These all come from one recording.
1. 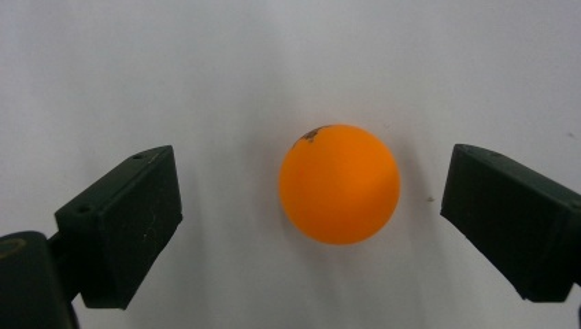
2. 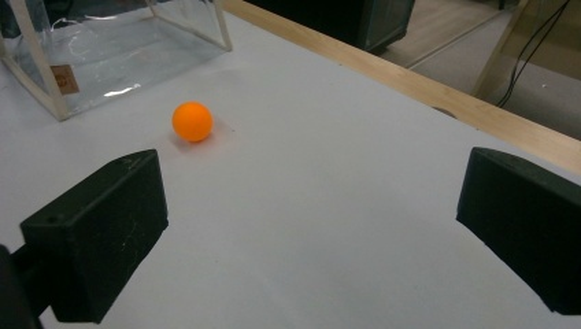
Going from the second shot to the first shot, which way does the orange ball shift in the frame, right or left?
right
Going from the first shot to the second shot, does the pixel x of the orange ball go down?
yes
